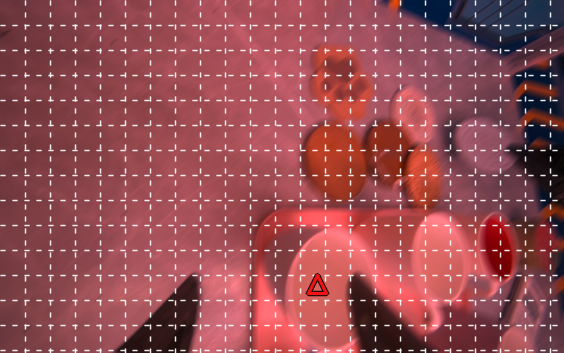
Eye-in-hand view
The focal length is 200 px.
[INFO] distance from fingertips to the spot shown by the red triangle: 144 mm
